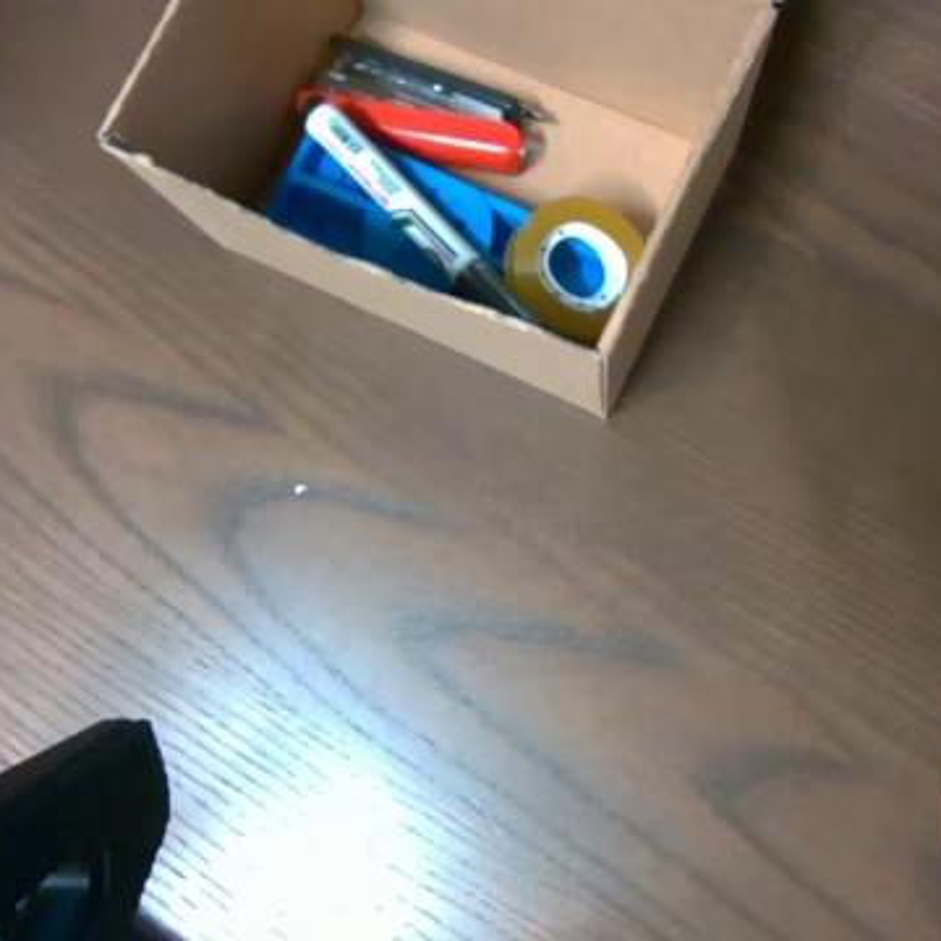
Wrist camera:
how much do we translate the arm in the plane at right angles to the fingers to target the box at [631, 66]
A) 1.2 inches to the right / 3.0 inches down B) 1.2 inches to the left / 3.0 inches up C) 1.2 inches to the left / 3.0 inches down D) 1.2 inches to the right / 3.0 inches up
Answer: D
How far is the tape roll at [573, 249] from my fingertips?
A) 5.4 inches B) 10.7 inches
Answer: B
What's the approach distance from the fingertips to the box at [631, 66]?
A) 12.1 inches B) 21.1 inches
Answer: A
